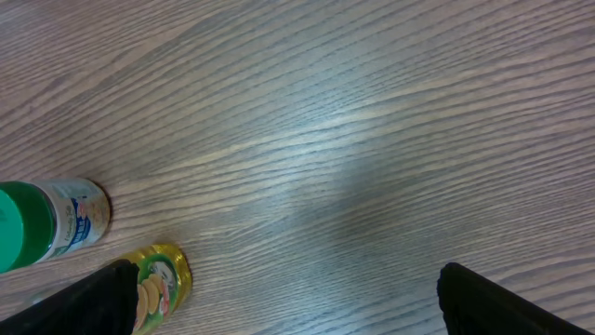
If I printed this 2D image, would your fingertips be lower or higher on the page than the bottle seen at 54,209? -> The fingertips are lower in the 2D image.
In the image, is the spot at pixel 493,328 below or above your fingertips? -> In the image, the spot at pixel 493,328 is below the fingertips.
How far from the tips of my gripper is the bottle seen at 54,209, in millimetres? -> I estimate 229 mm.
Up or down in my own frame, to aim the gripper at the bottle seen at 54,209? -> Shift down.
